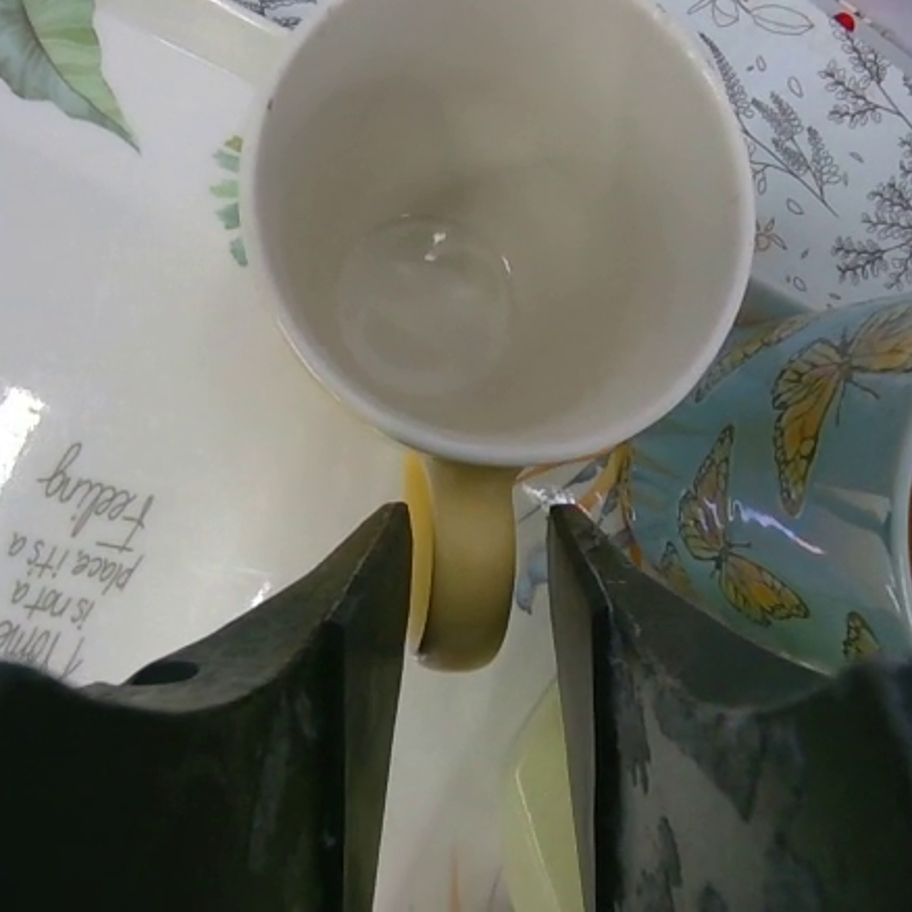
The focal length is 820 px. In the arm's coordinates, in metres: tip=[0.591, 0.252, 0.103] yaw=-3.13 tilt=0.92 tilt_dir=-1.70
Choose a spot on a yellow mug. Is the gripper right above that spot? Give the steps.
Yellow mug: pixel (496, 192)
Going straight down, the gripper lands at: (473, 527)
Error right in the picture ≈ 0.010 m
Error up in the picture ≈ 0.070 m
Picture right, in the arm's axes = (cos(yaw), sin(yaw)) = (cos(-3.13), sin(-3.13)) = (-1.000, -0.012)
Picture up, in the arm's axes = (-sin(yaw), cos(yaw)) = (0.012, -1.000)
Move = error right × picture right + error up × picture up = 0.010 × (-1.000, -0.012) + 0.070 × (0.012, -1.000) = (-0.009, -0.070) m
Target = tip + move = (0.591, 0.252) + (-0.009, -0.070) = (0.582, 0.182) m
Distance to move = √((-0.009)² + (-0.070)²) = 0.071 m
Lined up (within 0.02 m)? 0.071 ≥ 0.02, so no
